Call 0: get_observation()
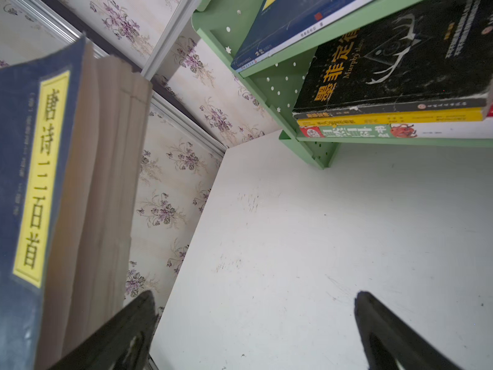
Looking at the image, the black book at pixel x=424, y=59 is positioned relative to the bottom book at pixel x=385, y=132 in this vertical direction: up.
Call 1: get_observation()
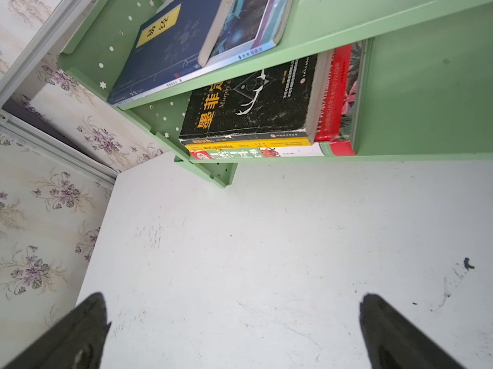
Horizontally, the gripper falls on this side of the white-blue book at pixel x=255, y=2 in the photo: left
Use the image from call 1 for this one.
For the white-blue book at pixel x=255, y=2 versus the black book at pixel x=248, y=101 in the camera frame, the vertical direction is up.
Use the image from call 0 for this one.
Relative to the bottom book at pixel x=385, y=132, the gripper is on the left.
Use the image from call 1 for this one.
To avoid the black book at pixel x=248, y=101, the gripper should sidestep left.
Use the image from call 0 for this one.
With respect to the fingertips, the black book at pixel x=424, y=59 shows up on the right side of the frame.
